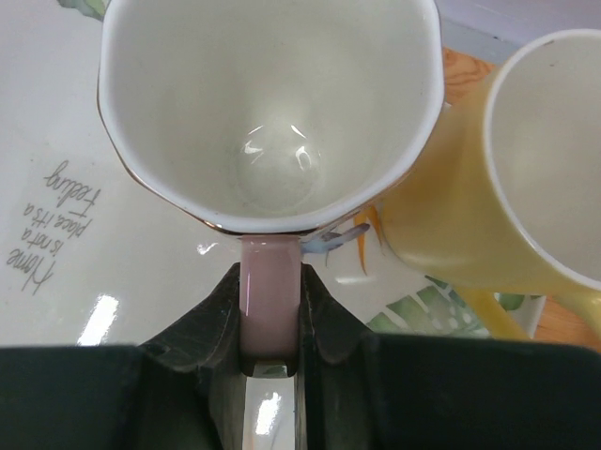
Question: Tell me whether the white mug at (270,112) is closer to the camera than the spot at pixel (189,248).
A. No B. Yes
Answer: B

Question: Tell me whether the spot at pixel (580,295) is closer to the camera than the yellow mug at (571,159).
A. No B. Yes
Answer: B

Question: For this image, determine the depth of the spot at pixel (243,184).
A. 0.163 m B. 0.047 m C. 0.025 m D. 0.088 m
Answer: A

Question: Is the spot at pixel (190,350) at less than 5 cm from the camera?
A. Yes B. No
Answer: B

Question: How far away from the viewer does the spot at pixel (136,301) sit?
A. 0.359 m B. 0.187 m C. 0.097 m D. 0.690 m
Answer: B

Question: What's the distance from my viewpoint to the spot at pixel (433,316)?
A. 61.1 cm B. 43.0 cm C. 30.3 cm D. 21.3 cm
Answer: D

